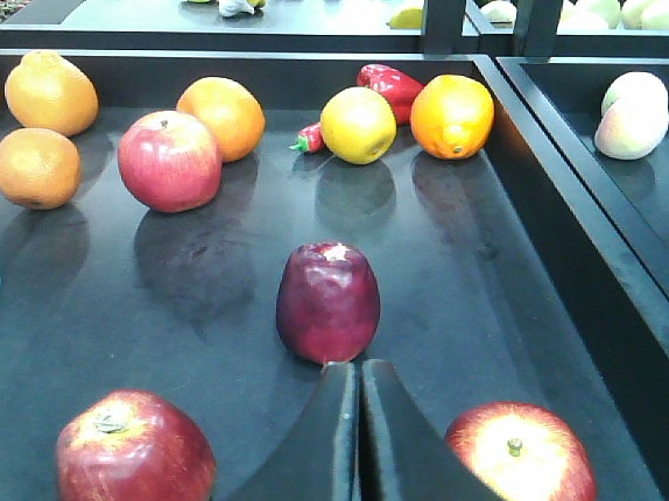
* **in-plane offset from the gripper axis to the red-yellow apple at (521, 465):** right 0.08 m, down 0.12 m
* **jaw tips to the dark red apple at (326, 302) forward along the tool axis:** 0.24 m
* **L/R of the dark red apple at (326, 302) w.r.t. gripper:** left
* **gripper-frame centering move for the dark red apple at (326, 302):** left 0.02 m, down 0.09 m
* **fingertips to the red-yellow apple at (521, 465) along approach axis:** 0.12 m
